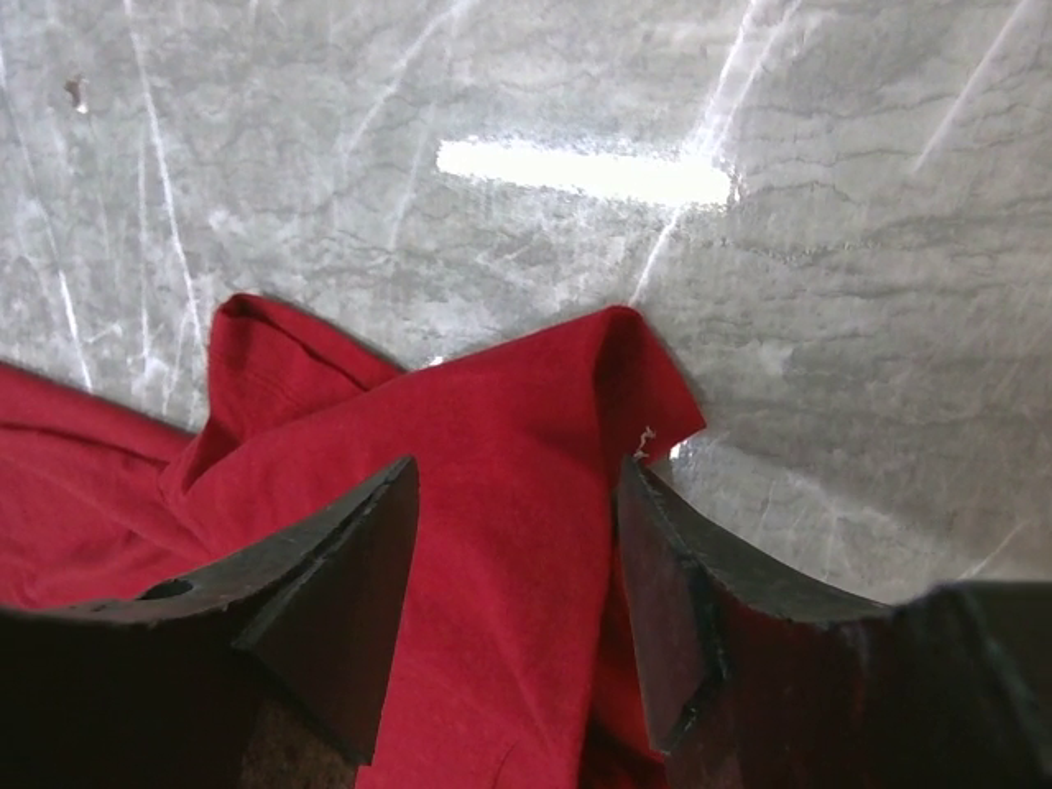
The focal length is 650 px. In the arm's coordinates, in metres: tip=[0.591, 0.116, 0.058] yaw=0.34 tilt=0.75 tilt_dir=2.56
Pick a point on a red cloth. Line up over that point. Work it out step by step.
Red cloth: pixel (513, 691)
Where the gripper would land: (558, 442)
Error right in the picture ≈ -0.007 m
Error up in the picture ≈ -0.071 m
Picture right, in the arm's axes = (cos(yaw), sin(yaw)) = (cos(0.34), sin(0.34)) = (0.943, 0.333)
Picture up, in the arm's axes = (-sin(yaw), cos(yaw)) = (-0.333, 0.943)
Move = error right · picture right + error up · picture up = -0.007 · (0.943, 0.333) + (-0.071) · (-0.333, 0.943) = (0.017, -0.069) m
Goal = tip + move = (0.591, 0.116) + (0.017, -0.069) = (0.608, 0.047) m
Length of the move = √(0.017² + (-0.069)²) = 0.071 m
Lined up before moving (within 0.02 m)? 0.071 ≥ 0.02, so no
